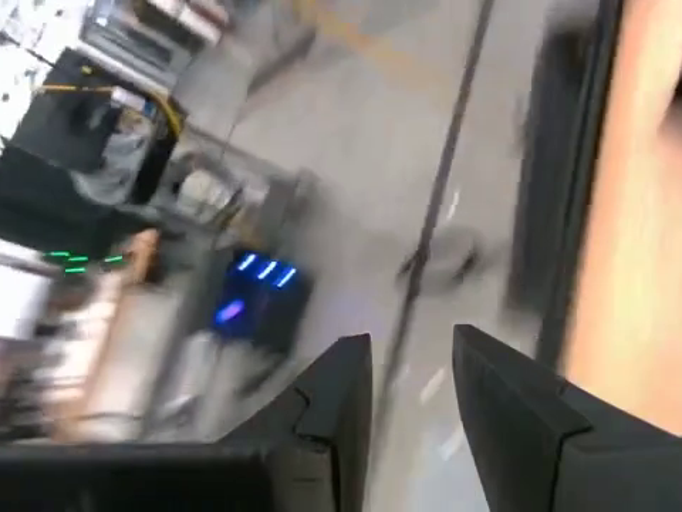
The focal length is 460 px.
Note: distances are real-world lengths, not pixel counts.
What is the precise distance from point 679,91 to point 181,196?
274.3 centimetres

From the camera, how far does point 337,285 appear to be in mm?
2284

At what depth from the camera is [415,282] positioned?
1813mm

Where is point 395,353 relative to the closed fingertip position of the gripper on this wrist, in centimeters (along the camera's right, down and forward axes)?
(19.6, 35.5, 165.2)

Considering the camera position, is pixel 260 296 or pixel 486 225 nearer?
pixel 486 225

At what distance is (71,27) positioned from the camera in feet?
10.703

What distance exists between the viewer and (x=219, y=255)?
2.267 metres

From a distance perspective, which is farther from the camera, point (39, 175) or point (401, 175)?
point (39, 175)

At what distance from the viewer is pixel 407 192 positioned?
2.085 m

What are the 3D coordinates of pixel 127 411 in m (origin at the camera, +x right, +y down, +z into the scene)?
(-1.059, 0.774, 2.321)

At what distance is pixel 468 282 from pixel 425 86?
3.830 feet

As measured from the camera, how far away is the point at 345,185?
2586 mm

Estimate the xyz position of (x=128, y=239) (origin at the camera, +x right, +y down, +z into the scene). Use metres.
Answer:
(-1.136, -0.087, 2.521)

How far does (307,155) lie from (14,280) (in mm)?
1881

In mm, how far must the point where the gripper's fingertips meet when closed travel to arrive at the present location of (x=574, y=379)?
330

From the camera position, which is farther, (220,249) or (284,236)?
(284,236)

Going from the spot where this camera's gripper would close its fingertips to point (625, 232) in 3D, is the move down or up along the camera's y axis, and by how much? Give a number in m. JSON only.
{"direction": "up", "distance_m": 0.040}

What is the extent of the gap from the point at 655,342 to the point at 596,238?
10.7 cm

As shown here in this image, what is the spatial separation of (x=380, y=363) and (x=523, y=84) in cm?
121.0

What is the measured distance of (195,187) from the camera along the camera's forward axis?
284.5 centimetres

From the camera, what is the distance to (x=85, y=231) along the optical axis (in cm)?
254.8

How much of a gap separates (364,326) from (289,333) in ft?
1.805

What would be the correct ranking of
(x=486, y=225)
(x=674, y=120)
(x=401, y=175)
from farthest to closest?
1. (x=401, y=175)
2. (x=486, y=225)
3. (x=674, y=120)

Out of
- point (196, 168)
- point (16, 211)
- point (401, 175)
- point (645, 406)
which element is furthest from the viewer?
point (196, 168)

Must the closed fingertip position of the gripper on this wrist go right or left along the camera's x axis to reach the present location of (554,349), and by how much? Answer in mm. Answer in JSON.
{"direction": "right", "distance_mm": 168}

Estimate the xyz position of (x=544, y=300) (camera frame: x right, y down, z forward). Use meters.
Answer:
(0.182, 0.040, 0.401)

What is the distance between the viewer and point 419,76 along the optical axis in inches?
92.71
